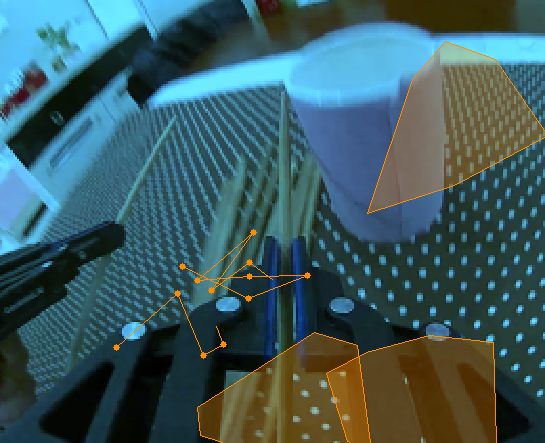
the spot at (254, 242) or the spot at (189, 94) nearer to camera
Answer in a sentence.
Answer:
When the spot at (254, 242) and the spot at (189, 94) are compared by distance to the camera, the closer is the spot at (254, 242).
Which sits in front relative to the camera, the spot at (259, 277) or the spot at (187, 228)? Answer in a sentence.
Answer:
The nearer to the camera, of the spot at (259, 277) and the spot at (187, 228), is the spot at (259, 277).
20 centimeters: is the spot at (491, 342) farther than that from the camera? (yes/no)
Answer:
No.
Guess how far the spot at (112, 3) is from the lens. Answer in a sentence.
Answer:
The camera is separated from the spot at (112, 3) by 109.5 centimeters.
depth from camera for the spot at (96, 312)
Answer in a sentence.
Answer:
The spot at (96, 312) lies at roughly 24.5 centimeters from the camera.
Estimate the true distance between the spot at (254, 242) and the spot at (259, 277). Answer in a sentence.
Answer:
The spot at (254, 242) and the spot at (259, 277) are 13.2 centimeters apart.
